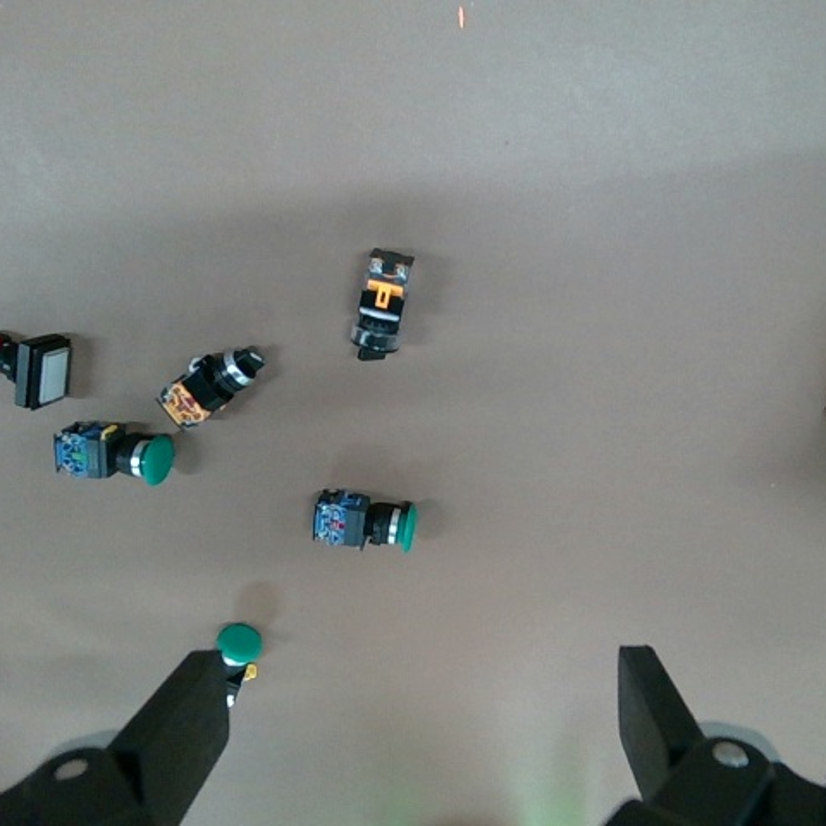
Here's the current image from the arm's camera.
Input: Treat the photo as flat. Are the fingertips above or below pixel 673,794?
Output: In the photo, the fingertips are above pixel 673,794.
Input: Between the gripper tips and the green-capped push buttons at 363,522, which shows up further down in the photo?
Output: The gripper tips are further down in the photo.
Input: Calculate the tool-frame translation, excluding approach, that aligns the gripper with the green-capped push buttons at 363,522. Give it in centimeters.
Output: It's 6.6 cm left and 6.4 cm down.
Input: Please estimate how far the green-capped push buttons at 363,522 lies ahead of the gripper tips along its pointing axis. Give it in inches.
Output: About 13.8 in along the axis.
